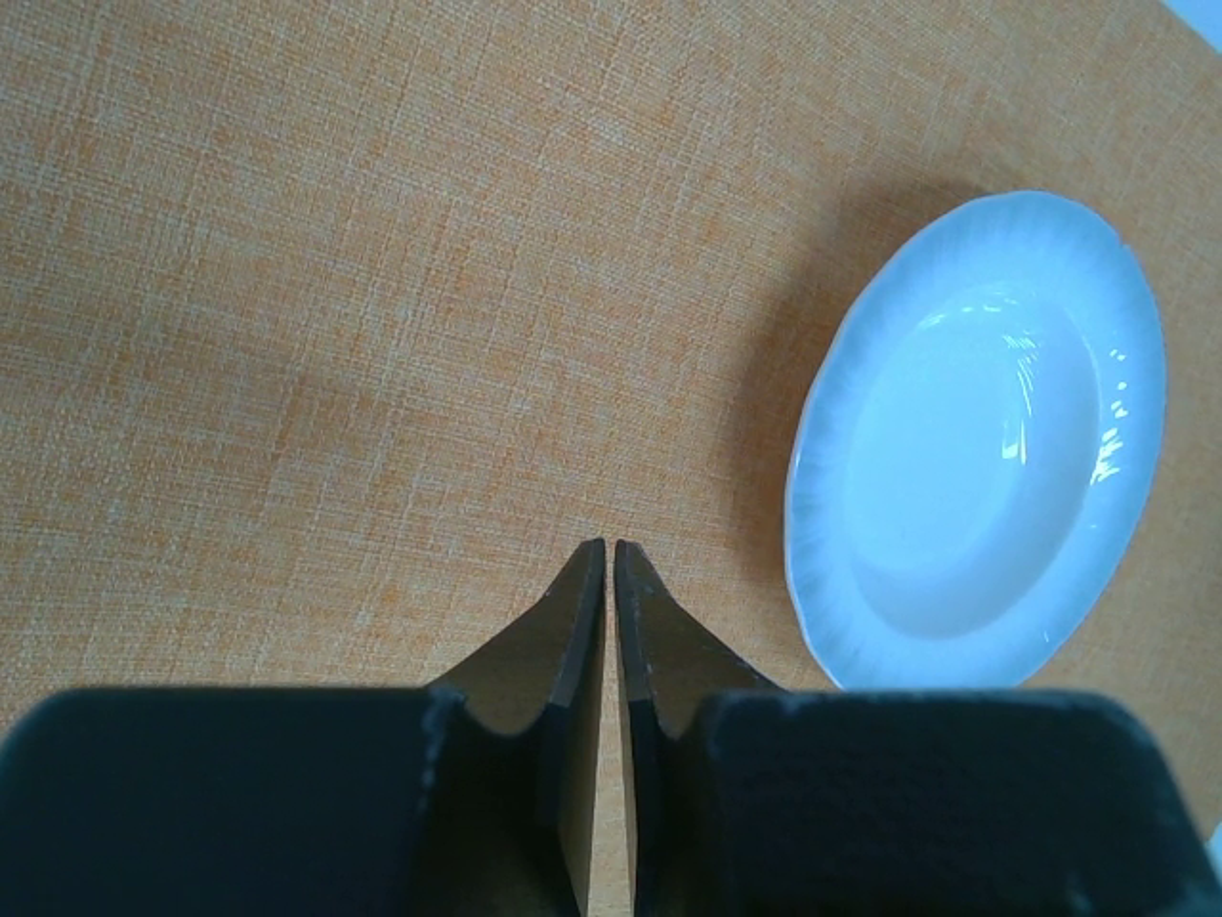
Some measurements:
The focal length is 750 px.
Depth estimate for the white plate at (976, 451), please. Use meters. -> 0.334 m
